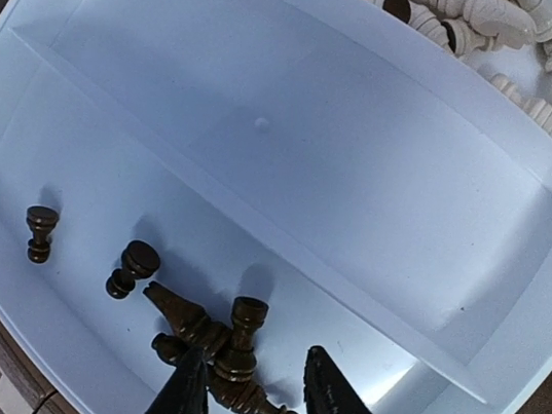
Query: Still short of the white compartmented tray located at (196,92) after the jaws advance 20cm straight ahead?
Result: no
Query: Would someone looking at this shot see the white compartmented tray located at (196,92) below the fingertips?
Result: no
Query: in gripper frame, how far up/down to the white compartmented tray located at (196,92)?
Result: 62mm up
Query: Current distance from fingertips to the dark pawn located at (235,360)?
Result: approximately 33mm
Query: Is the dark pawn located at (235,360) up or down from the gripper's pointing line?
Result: down
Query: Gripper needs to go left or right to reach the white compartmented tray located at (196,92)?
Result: left
